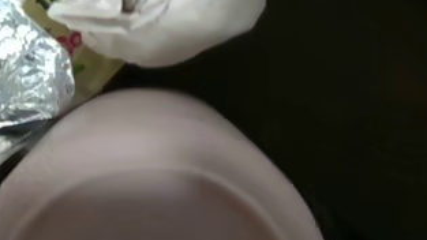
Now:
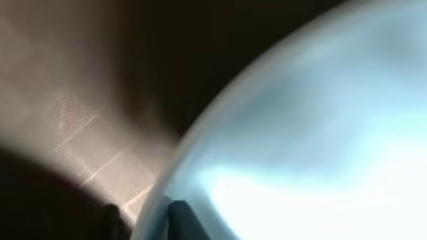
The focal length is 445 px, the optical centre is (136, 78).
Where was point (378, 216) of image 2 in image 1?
out of view
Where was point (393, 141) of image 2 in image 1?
out of view
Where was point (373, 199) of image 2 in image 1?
out of view
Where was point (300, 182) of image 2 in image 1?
out of view
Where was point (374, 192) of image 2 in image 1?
out of view
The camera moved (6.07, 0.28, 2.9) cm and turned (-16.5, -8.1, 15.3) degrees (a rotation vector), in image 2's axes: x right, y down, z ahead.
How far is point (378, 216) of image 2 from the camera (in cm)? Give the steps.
Same point in image 1: out of view, so can't triangulate
Estimated depth ≈ 11.3 cm
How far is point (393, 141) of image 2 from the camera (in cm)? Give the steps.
Same point in image 1: out of view, so can't triangulate
Estimated depth ≈ 11.0 cm
